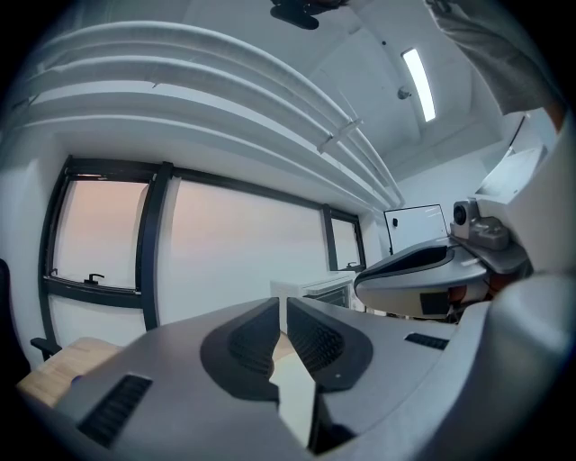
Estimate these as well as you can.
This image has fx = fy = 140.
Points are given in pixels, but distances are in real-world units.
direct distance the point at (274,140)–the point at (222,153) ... 1.4 feet
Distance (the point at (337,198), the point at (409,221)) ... 4.3 feet
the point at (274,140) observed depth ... 3.1 feet
